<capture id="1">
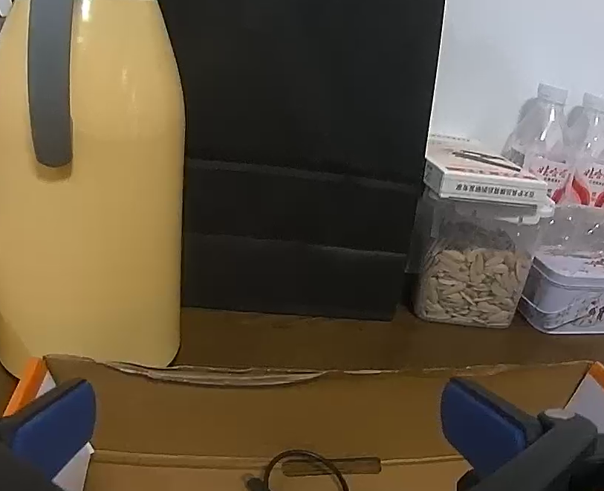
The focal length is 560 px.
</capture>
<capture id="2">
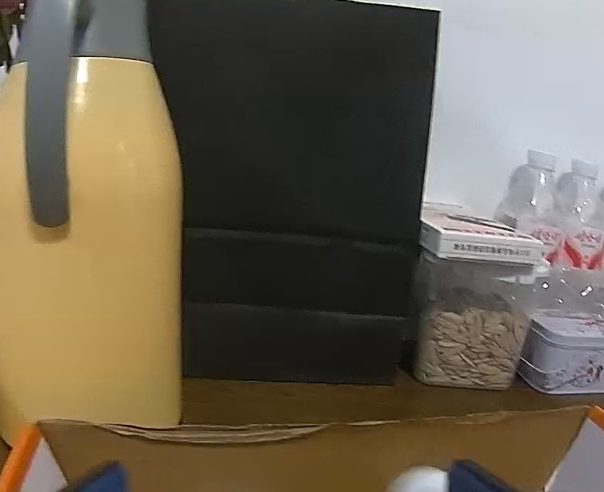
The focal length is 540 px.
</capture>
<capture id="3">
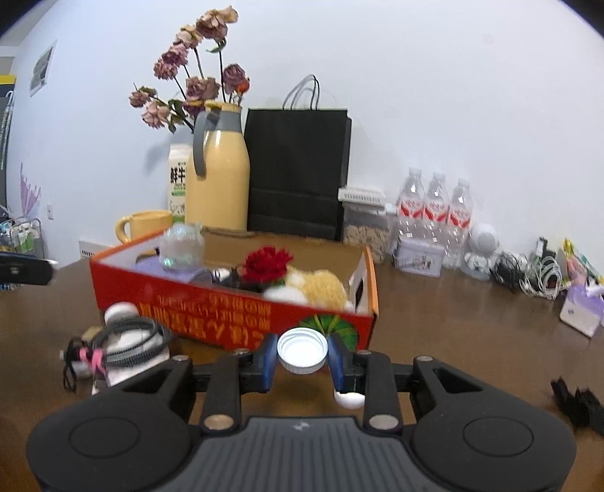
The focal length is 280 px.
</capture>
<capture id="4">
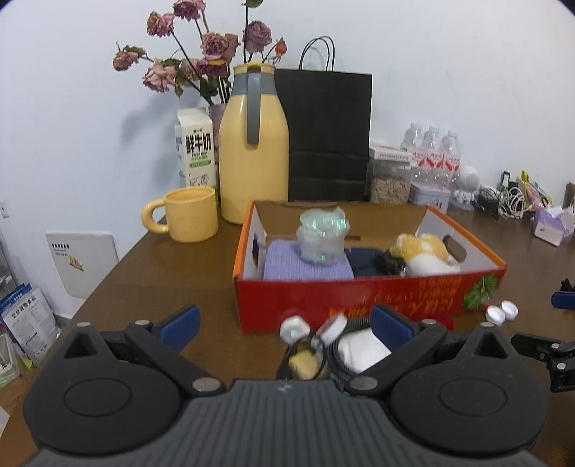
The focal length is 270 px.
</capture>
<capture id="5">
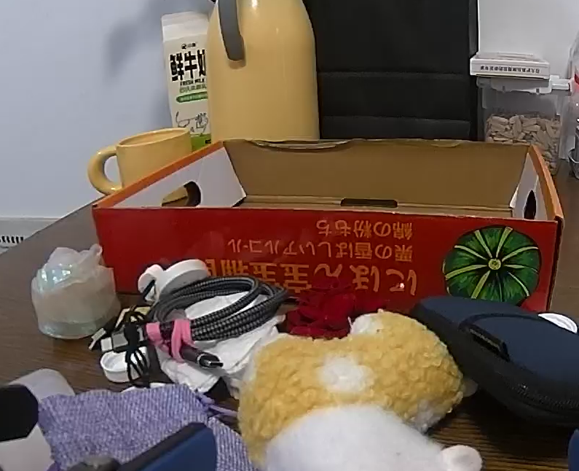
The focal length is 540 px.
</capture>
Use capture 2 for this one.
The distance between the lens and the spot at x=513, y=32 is 534 millimeters.
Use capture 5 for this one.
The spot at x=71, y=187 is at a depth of 1171 millimeters.
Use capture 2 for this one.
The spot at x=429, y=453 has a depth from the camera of 274 millimeters.
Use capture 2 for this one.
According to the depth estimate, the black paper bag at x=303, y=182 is 437 millimeters from the camera.
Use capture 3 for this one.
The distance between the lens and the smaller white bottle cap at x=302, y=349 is 126 millimeters.
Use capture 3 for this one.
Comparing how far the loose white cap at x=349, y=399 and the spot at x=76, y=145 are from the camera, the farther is the spot at x=76, y=145.
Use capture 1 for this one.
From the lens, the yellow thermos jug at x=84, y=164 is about 287 millimeters away.
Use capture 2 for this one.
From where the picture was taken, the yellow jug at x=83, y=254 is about 280 millimeters away.
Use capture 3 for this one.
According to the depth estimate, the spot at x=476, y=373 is 261 millimeters from the camera.
